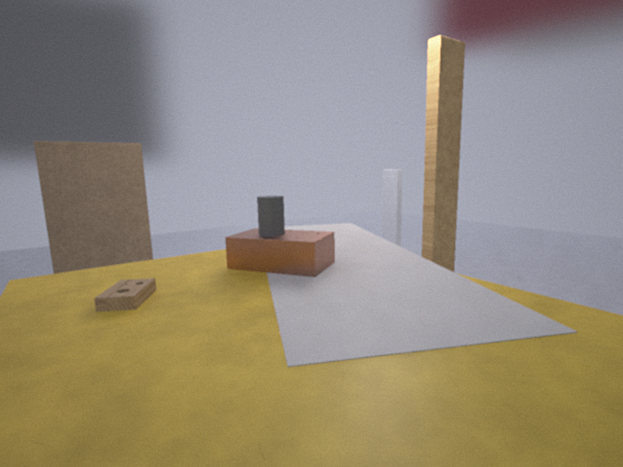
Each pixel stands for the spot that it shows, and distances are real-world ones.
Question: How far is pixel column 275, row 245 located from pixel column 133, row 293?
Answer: About 18.3 cm.

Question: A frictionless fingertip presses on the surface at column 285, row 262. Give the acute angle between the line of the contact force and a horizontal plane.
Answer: About 0°.

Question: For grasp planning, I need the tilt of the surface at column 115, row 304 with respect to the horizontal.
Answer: About 90°.

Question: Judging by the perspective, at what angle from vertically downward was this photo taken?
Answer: About 80°.

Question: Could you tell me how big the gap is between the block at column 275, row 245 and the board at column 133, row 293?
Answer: About 11.0 cm.

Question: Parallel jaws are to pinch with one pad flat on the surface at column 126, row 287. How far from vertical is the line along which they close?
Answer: About 4°.

